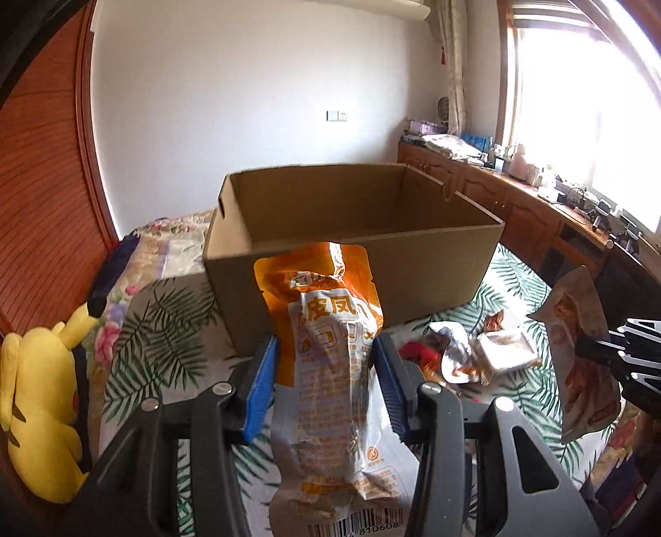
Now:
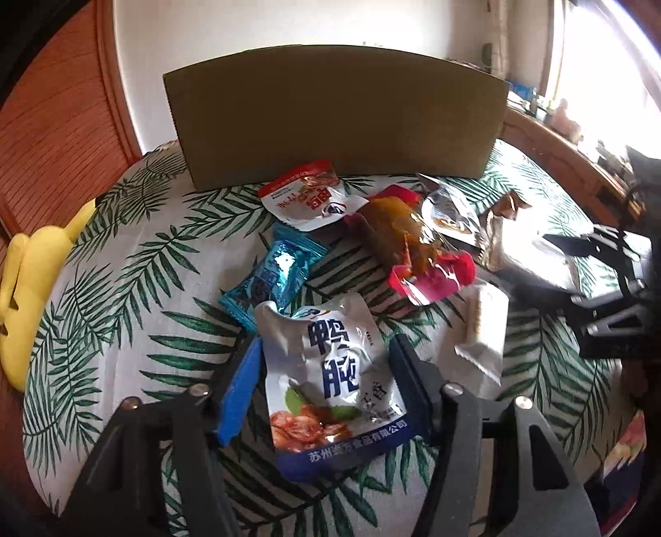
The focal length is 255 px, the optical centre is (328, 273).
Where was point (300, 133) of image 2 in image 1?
hidden
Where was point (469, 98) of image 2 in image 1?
[472, 252]
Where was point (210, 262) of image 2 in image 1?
hidden
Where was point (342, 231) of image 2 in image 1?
hidden
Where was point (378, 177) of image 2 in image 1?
[396, 328]
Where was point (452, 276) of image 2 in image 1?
hidden
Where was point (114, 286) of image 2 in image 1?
hidden
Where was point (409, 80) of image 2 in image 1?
[431, 254]
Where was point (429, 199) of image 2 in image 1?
[443, 353]
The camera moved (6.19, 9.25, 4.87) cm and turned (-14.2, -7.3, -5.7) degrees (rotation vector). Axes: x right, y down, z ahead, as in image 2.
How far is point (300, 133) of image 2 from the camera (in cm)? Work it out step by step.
Match in image 1: hidden, so can't triangulate
Estimated depth ≈ 18.3 cm
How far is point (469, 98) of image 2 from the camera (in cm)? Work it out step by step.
Match in image 1: (472, 252)
Lens distortion: too large to triangulate
Estimated depth ≈ 15.9 cm
